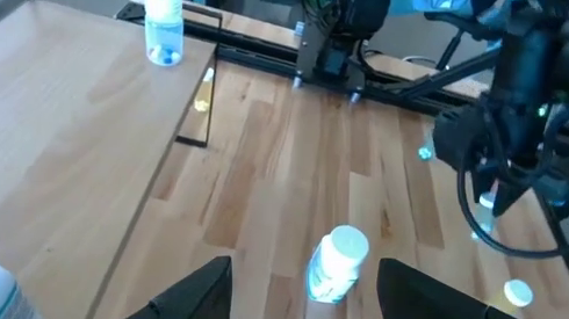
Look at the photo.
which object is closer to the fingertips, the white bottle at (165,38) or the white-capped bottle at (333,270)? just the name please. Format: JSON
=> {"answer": "white-capped bottle"}
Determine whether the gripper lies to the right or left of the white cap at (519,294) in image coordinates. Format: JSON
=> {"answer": "left"}
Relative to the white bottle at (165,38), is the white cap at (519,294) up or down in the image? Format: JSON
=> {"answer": "down"}
